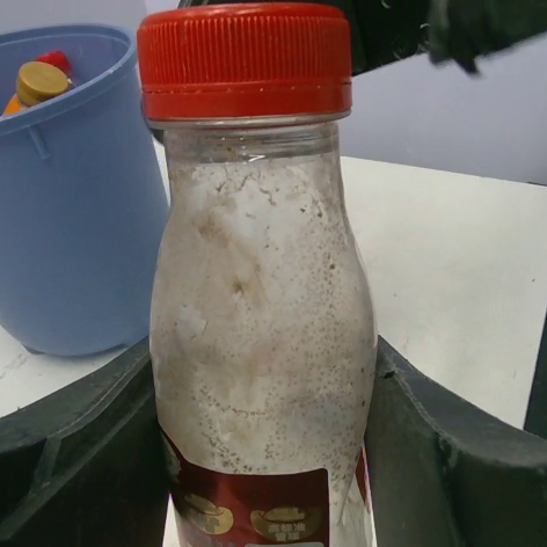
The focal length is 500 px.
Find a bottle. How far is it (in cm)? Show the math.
Position in the image: (262, 333)
Opposite edges: (154, 285), (365, 277)
Size in pixels = √((365 − 154)² + (285 − 277)²) = 211 px
Real size ≈ 4.2 cm
Depth = focal length × real size ÷ size in pixels = 500 × 4.2 ÷ 211 = 10.0 cm
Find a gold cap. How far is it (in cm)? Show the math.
Position in the image: (41, 81)
Opposite edges: (16, 89), (60, 71)
Size in pixels = √((60 − 16)² + (89 − 71)²) = 48 px
Real size ≈ 3.9 cm
Depth = focal length × real size ÷ size in pixels = 500 × 3.9 ÷ 48 = 40.6 cm
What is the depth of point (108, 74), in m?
0.369
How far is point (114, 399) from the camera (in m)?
0.091
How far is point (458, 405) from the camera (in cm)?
9.0
